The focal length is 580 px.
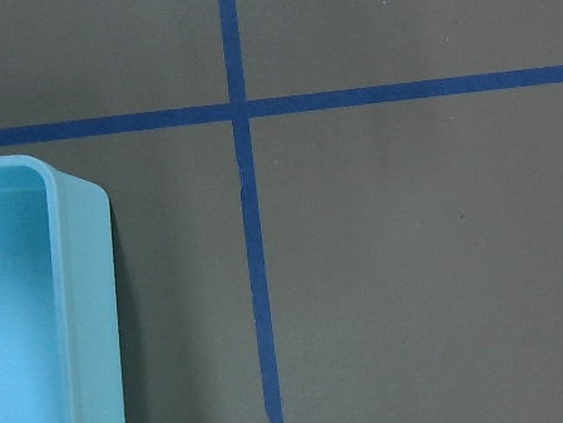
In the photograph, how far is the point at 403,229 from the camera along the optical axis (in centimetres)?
34.9

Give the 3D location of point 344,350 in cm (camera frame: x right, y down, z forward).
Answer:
(3.8, 8.5, 35.2)

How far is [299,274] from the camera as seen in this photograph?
35.1 cm

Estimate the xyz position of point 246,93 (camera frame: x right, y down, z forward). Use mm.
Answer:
(-21, -70, 347)

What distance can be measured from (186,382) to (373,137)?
7.35 inches

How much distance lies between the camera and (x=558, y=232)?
0.348 m

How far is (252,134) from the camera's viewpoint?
0.348 meters

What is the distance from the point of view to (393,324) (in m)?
0.351

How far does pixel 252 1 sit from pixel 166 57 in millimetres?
61

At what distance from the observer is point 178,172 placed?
349 mm

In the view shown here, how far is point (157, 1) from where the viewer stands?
1.134 ft

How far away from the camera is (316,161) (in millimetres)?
348

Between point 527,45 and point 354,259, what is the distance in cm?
16.6

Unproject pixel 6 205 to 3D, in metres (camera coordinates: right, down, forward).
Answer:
(-0.163, -0.004, 0.348)

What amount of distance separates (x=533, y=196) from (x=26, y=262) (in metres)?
0.307

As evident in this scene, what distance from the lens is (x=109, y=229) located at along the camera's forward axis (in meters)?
0.337

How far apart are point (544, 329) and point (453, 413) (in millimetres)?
76

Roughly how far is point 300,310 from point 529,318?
141mm
